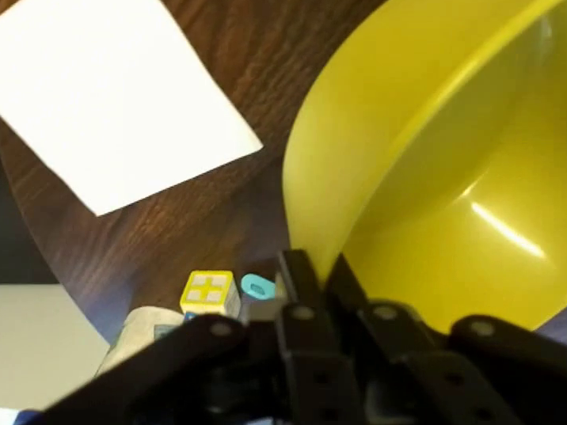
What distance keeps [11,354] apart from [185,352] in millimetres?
1263

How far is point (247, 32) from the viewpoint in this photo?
261mm

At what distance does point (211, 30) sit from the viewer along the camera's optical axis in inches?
10.32

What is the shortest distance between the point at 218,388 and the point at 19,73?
24.1cm

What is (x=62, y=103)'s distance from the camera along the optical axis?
0.301m

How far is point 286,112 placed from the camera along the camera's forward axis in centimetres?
28.6

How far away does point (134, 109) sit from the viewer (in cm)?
29.7

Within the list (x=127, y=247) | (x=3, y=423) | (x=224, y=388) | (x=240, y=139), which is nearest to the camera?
(x=224, y=388)

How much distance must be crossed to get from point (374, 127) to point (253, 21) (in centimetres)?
14.5

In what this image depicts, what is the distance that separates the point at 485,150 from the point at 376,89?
11.0 centimetres

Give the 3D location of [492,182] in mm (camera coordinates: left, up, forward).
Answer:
(-80, 11, 240)

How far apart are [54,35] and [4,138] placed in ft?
0.279

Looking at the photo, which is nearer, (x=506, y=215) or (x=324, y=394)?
(x=324, y=394)

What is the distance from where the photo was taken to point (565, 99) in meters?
0.214

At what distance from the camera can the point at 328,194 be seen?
146 millimetres

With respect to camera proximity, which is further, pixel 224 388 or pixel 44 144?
pixel 44 144

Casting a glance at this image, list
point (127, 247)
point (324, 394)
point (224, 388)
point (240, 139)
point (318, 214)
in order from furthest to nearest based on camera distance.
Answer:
point (127, 247) → point (240, 139) → point (318, 214) → point (224, 388) → point (324, 394)

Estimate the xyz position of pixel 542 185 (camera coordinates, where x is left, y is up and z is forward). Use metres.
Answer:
(-0.094, 0.010, 0.230)

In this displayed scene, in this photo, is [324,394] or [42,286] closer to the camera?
[324,394]

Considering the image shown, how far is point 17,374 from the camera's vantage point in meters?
1.158

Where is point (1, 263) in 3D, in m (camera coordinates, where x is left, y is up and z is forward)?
(0.622, -0.112, 1.214)

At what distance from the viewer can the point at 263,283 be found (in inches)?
14.59

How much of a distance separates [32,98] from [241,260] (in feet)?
0.516
